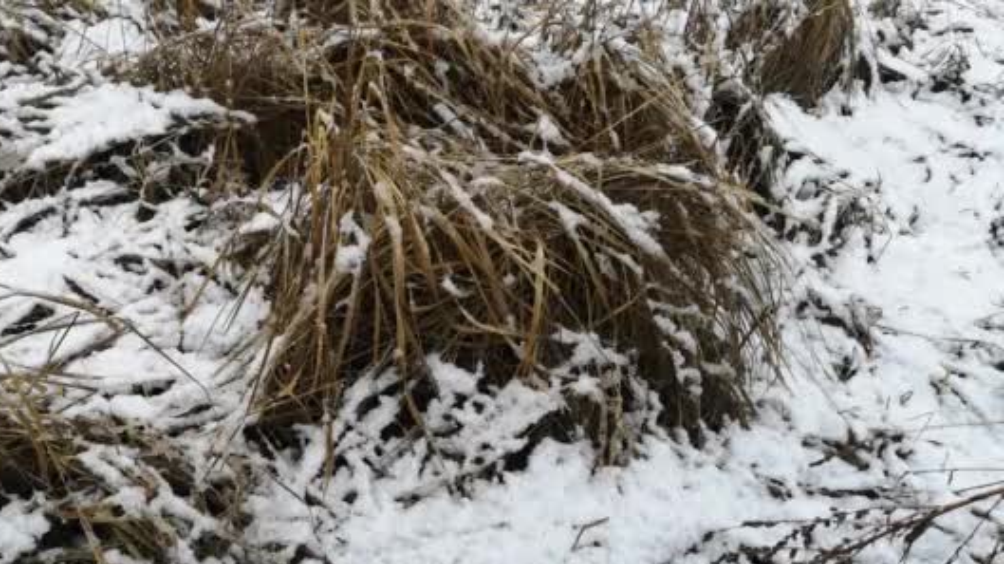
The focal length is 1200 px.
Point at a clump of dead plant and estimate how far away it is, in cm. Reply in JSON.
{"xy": [513, 272], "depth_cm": 138.9}
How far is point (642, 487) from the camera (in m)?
1.324
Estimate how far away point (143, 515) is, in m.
1.180
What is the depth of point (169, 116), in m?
1.644
